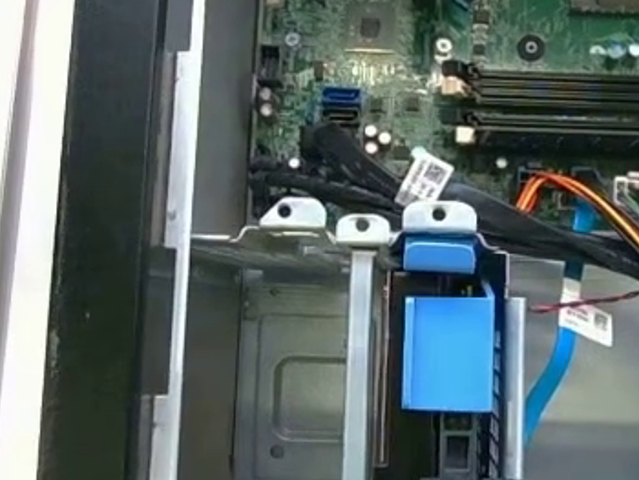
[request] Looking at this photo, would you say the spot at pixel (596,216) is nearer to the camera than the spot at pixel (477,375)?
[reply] No.
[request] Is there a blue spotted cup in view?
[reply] No.
